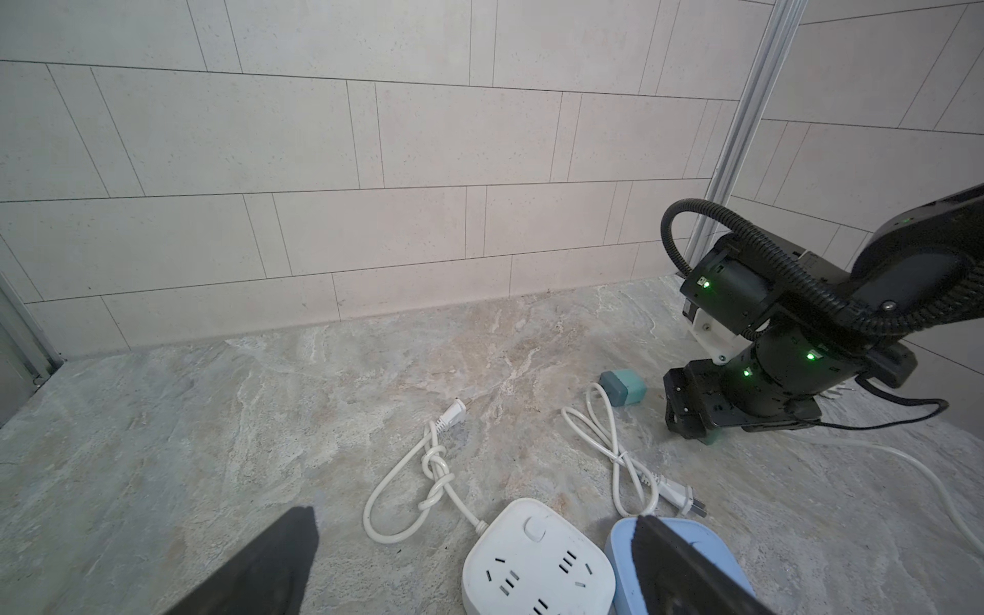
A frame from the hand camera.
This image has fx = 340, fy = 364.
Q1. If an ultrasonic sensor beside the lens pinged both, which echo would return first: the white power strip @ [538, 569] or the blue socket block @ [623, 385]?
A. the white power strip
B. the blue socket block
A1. A. the white power strip

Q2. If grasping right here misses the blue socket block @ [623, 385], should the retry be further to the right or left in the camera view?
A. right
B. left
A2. A. right

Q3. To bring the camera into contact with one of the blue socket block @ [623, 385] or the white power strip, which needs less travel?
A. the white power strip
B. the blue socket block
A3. A. the white power strip

